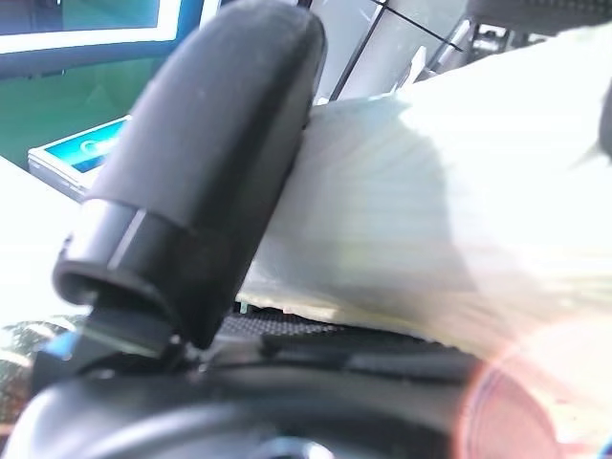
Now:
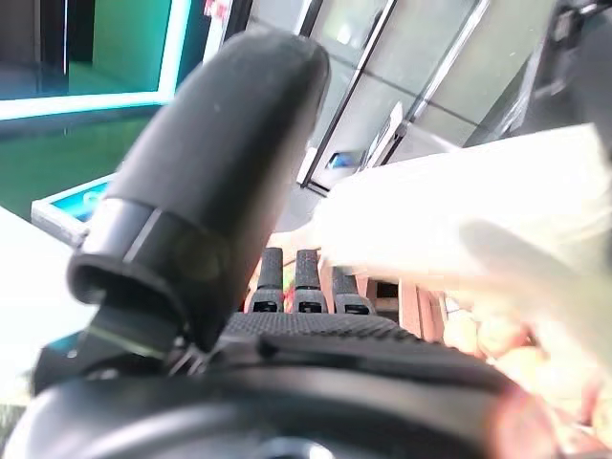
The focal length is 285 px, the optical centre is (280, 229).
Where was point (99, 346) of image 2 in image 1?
on the gripper
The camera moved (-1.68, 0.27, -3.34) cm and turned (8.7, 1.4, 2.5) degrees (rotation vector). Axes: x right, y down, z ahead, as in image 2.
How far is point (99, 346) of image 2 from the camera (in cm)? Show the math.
In image 1: it moves with the camera, so can't triangulate
Estimated depth ≈ 5.0 cm
